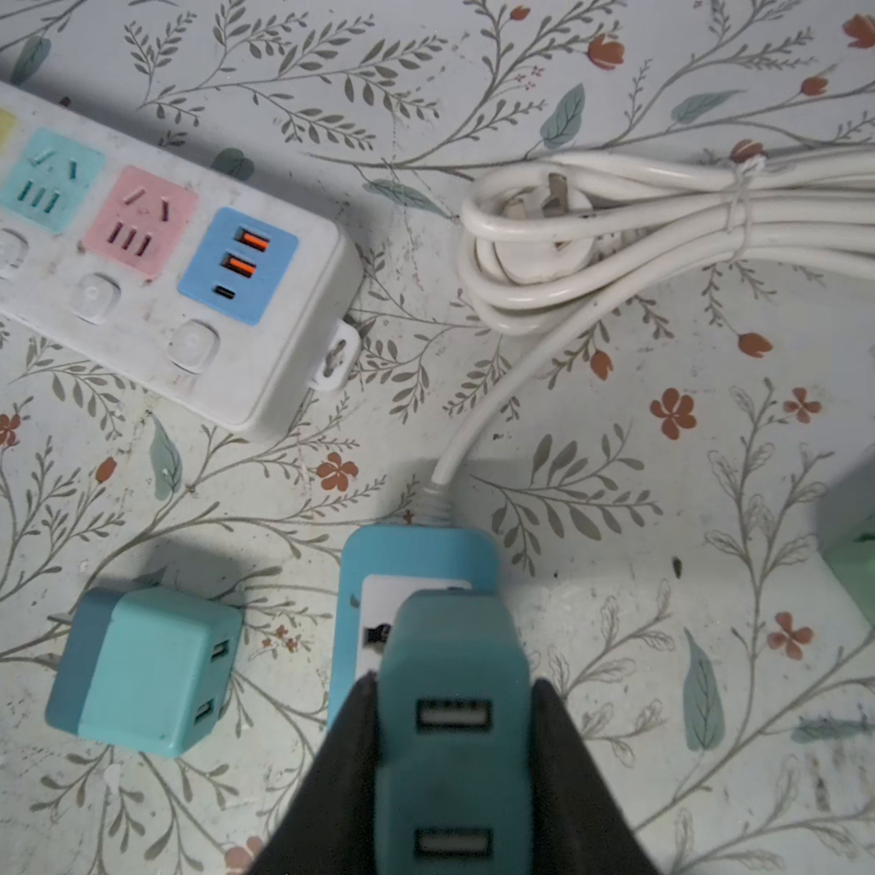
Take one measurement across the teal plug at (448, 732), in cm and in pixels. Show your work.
Actual size ≈ 2.4 cm
Edges: (379, 732), (529, 732)
Apparent size = 529 - 379 = 150 px
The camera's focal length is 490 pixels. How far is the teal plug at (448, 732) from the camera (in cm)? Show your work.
Distance = focal length * actual size / apparent size = 490 * 2.4 / 150 = 7.8 cm
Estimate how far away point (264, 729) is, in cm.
17.2
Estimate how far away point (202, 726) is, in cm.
16.3
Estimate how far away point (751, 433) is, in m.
0.18
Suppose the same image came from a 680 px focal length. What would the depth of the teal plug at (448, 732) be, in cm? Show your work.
Distance = focal length * actual size / apparent size = 680 * 2.4 / 150 = 10.9 cm
